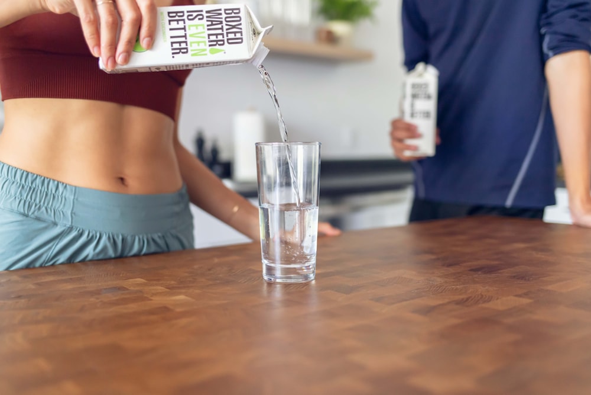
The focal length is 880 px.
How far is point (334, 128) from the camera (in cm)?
334.7
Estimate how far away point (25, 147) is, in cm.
130.3
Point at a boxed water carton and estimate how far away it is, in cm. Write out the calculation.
Pixel: (421, 108)
Endpoints: (421, 63), (421, 156)
Size in the image = 156 - 63 = 93 px
Physical size ~ 18.2 cm
Depth = focal length * physical size / size in the image = 880 * 18.2 / 93 = 172.2 cm
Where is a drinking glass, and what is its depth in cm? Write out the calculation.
Pixel: (288, 209)
Endpoints: (288, 142), (289, 282)
Size in the image = sqrt((289 - 288)**2 + (282 - 142)**2) = 140 px
Physical size ~ 17.1 cm
Depth = focal length * physical size / size in the image = 880 * 17.1 / 140 = 107.5 cm
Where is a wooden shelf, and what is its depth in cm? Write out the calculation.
Pixel: (316, 50)
Endpoints: (263, 41), (373, 56)
Size in the image = sqrt((373 - 263)**2 + (56 - 41)**2) = 111 px
Physical size ~ 38.1 cm
Depth = focal length * physical size / size in the image = 880 * 38.1 / 111 = 302.1 cm
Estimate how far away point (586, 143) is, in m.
1.586
